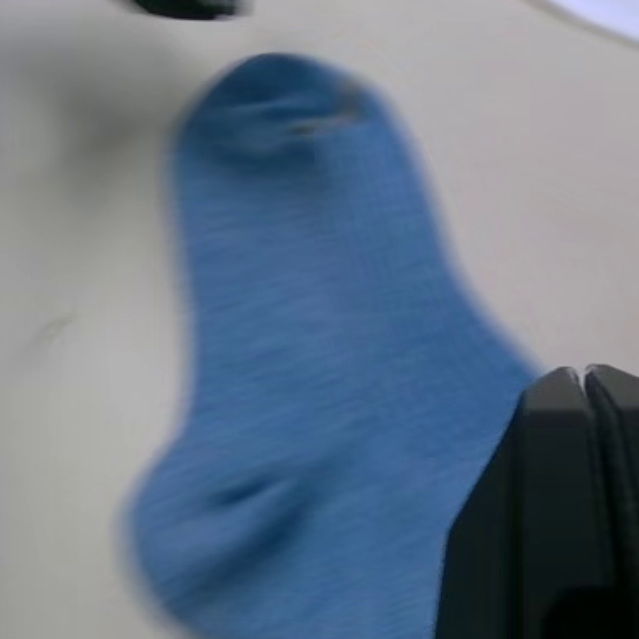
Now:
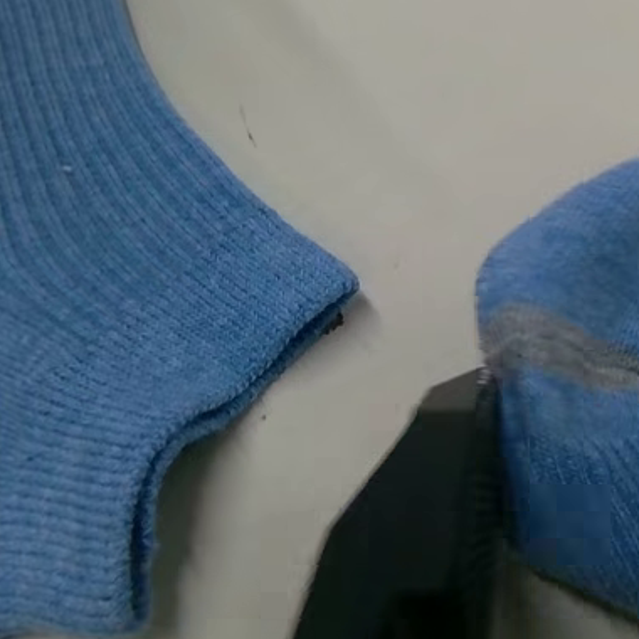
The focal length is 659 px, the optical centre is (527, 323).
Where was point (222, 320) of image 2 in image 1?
hidden
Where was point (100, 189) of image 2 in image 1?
[438, 365]
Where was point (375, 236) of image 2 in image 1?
hidden
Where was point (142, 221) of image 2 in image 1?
[465, 389]
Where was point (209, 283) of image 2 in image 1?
hidden
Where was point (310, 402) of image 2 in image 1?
hidden
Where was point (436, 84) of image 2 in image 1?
out of view
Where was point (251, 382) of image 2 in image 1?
hidden
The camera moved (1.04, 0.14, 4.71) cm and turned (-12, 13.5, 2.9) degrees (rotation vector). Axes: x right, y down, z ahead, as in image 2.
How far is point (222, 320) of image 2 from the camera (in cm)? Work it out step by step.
In image 1: hidden, so can't triangulate
Estimated depth ≈ 10.0 cm
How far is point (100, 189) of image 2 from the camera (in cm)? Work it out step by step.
In image 1: (438, 365)
Lens distortion: too large to triangulate
Estimated depth ≈ 10.9 cm
